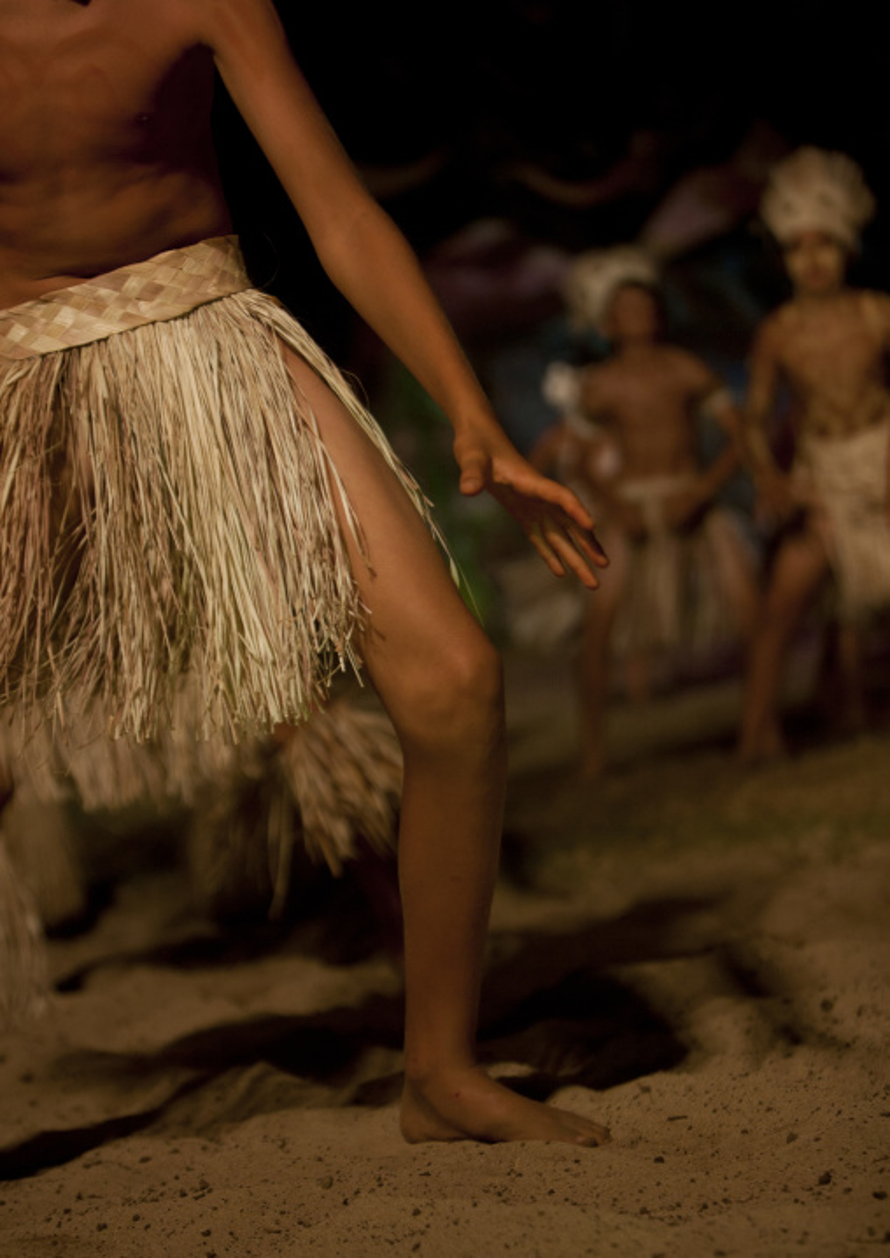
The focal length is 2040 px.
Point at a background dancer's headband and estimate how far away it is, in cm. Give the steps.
Location: (817, 197)
Opposite edges: (764, 195), (873, 200)
Size in pixels = sqrt((873 - 764)^2 + (200 - 195)^2) = 109 px
Physical size ≈ 26.0 cm
Depth = focal length * physical size / size in pixels = 2040 * 26.0 / 109 = 486.6 cm
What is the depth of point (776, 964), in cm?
276.2
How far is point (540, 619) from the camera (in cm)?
569.5
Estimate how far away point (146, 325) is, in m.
2.329
